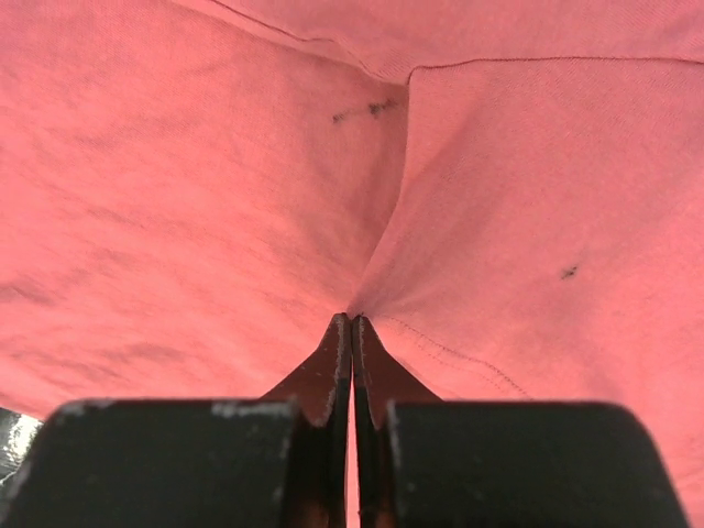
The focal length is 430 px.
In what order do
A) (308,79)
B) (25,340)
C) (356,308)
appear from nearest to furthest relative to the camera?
(308,79) → (356,308) → (25,340)

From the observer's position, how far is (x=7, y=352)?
0.635 feet

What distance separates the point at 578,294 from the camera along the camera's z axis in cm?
16.7

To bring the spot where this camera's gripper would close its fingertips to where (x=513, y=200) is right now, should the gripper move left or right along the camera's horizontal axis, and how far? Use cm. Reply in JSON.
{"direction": "right", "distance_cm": 5.8}

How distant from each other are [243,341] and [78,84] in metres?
0.12

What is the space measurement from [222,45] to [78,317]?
5.09 inches

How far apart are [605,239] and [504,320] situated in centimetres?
4.8

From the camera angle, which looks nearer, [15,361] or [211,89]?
[211,89]

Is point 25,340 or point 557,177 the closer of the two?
point 557,177

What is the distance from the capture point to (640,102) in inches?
5.55

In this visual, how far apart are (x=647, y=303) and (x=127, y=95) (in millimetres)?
211

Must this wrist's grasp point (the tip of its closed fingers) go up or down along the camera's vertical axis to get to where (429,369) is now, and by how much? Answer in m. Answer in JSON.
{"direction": "down", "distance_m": 0.023}

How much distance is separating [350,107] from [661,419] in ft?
0.61

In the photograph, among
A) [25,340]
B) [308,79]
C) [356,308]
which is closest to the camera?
[308,79]

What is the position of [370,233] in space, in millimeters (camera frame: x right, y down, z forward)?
(5, -13, 166)

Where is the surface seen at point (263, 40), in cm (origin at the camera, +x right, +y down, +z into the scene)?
(-3.1, -7.6, 14.3)

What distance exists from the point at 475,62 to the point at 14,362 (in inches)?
9.12

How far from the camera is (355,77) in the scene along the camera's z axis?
0.15m

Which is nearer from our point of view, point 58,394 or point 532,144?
point 532,144

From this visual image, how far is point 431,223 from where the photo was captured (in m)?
0.15

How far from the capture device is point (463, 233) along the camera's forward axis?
15.8cm

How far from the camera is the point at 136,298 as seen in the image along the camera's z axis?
0.595 feet

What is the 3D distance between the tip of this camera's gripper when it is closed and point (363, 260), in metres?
0.03

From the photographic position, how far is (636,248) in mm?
159

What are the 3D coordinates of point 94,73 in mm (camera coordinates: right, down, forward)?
(-92, -69, 150)

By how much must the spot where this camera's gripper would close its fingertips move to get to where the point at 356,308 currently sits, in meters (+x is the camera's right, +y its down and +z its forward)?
(0.002, -0.004, 0.019)

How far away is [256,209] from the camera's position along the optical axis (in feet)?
0.54
